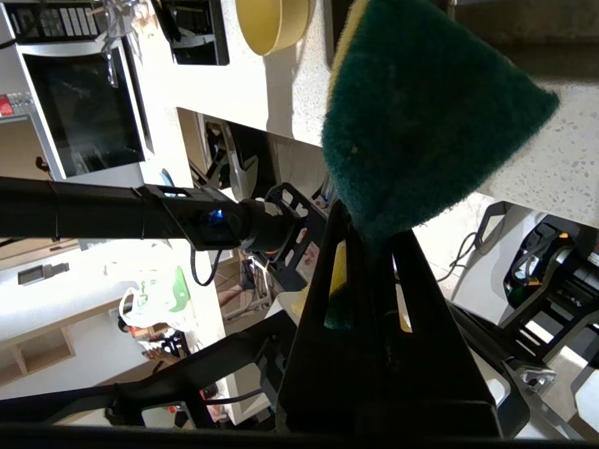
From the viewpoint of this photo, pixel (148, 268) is 65.0 inches away.
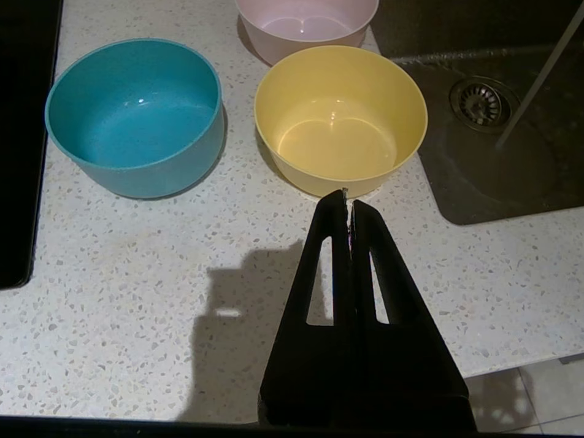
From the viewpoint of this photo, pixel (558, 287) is 11.0 inches away.
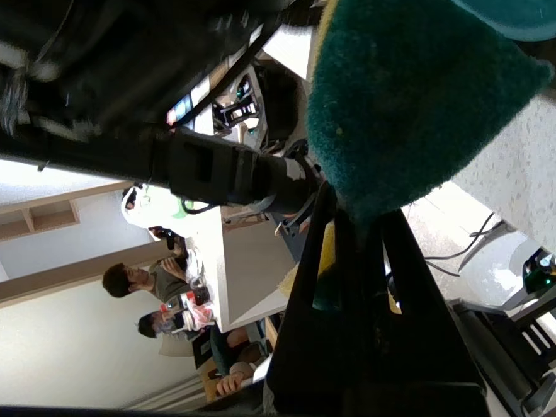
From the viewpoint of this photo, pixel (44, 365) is 141.8 inches away.
